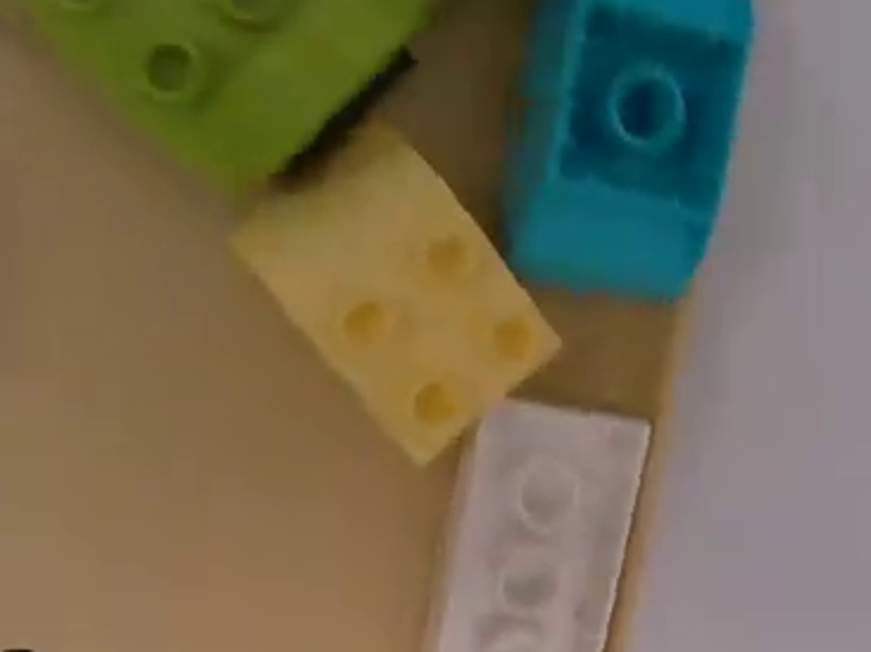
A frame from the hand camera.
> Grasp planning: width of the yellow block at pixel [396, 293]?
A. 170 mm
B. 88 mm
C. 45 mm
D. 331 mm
C.
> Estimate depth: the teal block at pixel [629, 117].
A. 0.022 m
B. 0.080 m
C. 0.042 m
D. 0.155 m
D.
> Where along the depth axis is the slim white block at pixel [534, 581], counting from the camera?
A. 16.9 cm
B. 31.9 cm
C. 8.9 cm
A.
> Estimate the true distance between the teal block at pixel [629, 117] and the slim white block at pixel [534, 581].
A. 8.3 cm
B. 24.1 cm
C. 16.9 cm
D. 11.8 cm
A.
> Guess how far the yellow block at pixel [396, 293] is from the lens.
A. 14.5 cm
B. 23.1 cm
A.
